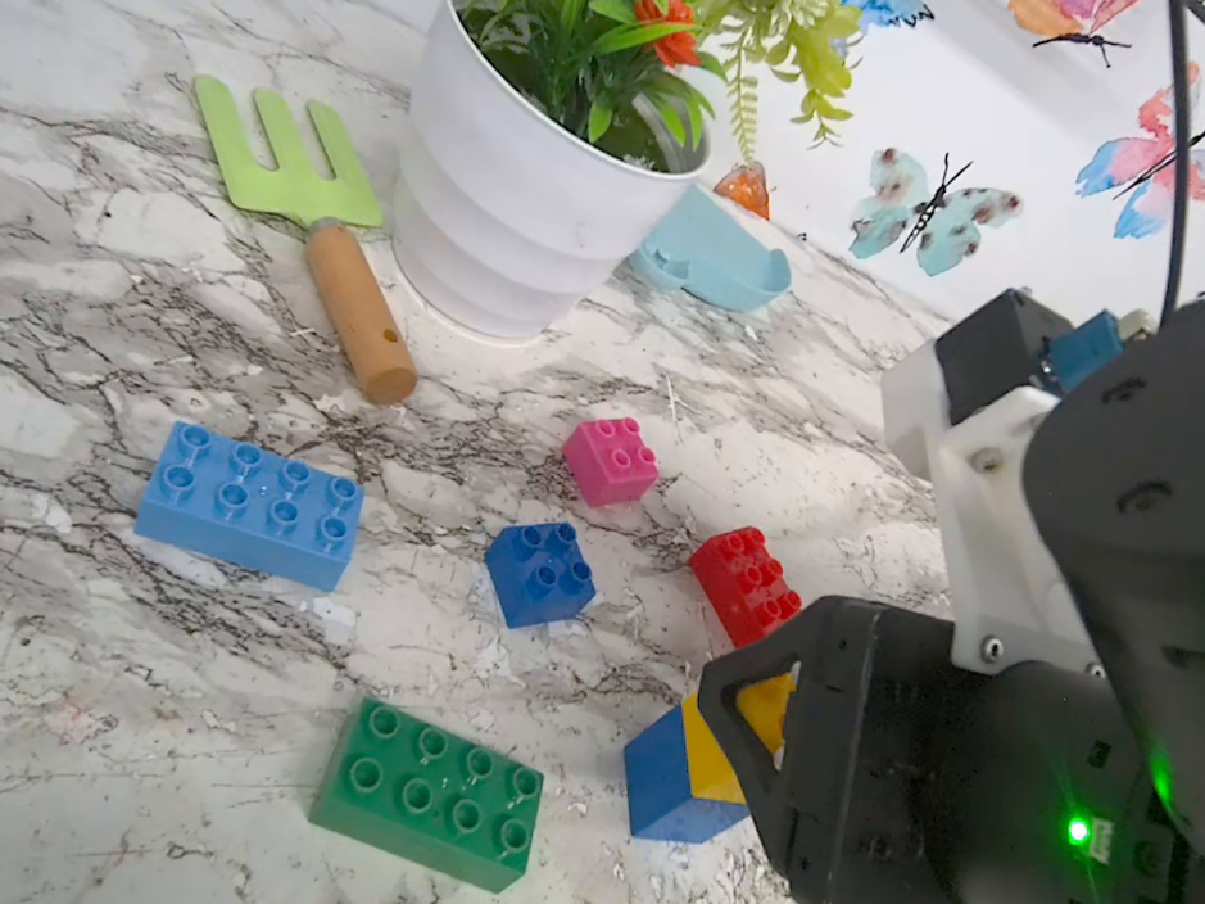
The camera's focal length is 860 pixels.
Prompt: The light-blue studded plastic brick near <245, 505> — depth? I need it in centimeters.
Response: Looks like 27.3 cm.

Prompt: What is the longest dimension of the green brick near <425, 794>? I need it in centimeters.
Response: 6.4 cm, roughly.

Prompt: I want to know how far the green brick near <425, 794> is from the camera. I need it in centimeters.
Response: Estimated at 25.4 cm.

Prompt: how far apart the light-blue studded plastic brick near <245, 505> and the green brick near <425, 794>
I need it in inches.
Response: Around 4.0 in.

